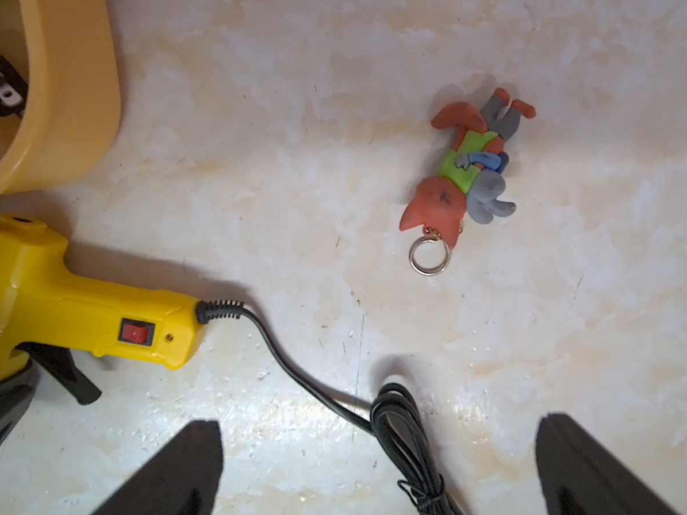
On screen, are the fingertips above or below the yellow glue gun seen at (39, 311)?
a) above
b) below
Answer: b
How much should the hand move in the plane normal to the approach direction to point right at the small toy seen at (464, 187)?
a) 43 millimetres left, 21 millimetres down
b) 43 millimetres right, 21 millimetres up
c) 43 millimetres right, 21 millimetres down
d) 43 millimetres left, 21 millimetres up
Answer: b
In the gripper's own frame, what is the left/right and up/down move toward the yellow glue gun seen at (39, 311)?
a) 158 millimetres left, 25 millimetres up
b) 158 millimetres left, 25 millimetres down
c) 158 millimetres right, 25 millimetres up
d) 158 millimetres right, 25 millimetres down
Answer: b
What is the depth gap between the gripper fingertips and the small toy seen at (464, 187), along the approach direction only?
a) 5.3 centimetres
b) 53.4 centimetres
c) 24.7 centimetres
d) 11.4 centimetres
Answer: d
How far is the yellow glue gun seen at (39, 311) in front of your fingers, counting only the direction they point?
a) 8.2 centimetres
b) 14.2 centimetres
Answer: a
